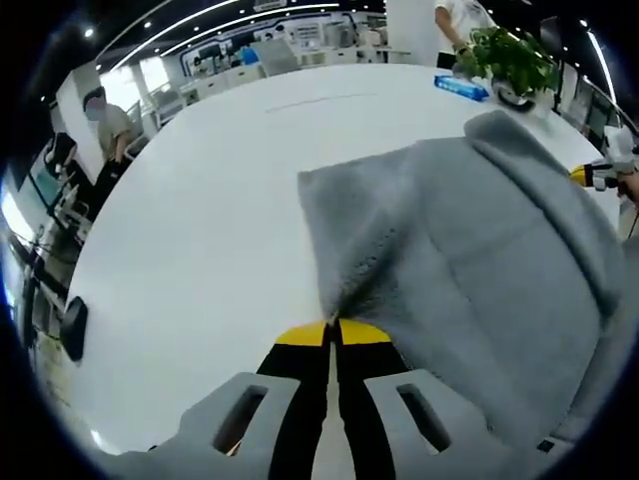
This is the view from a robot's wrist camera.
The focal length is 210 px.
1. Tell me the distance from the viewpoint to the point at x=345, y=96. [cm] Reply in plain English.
About 39.7 cm from the camera.
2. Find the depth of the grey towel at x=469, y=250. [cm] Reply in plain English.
Around 13.4 cm.
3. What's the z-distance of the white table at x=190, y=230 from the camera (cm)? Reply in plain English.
It's 19.2 cm away.
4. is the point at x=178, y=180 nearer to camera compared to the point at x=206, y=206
nope
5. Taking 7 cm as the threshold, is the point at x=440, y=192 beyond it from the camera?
yep
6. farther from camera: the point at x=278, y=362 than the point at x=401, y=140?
nope
